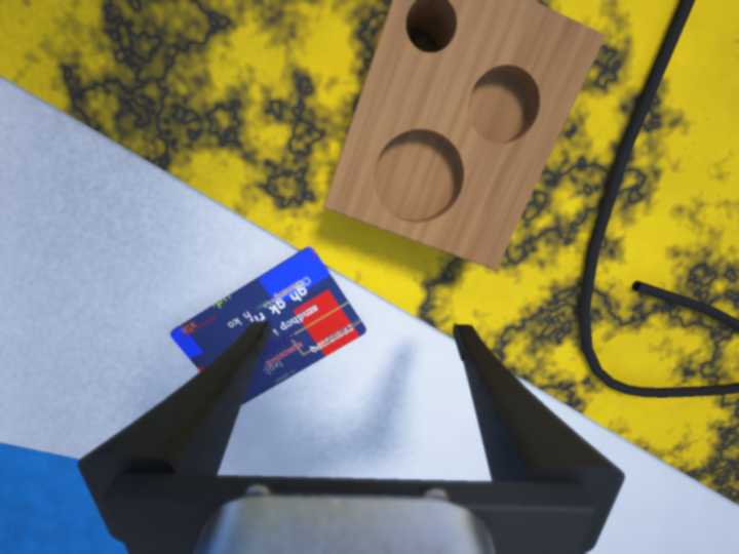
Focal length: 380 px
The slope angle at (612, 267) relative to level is 0°.
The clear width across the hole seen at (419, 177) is 35 mm.
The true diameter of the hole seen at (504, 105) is 27 mm.
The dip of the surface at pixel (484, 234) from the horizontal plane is 0°.
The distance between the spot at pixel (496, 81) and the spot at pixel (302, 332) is 142 mm.
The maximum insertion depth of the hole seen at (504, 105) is 10 mm.
